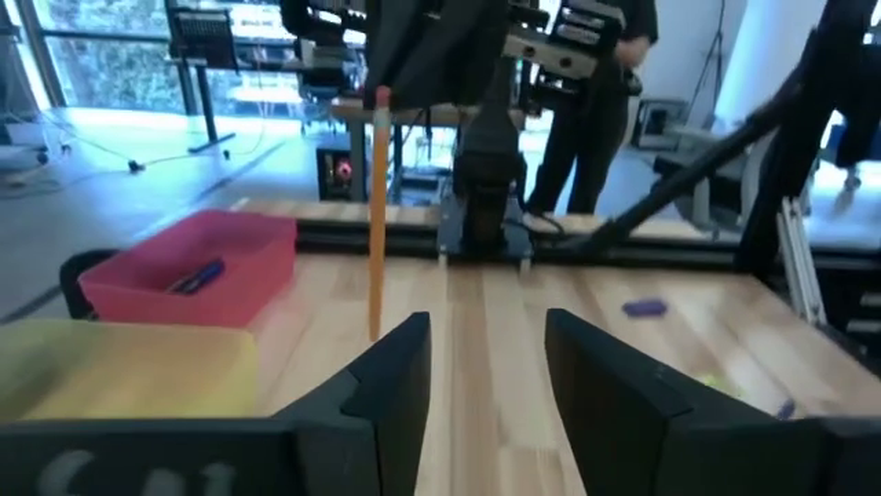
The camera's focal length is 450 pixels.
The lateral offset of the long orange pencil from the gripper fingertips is 3.6 cm left.
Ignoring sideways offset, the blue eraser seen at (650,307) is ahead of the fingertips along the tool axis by 35.2 cm.
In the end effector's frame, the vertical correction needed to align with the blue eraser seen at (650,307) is 17.4 cm down.
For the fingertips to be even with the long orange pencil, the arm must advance 10.0 cm.
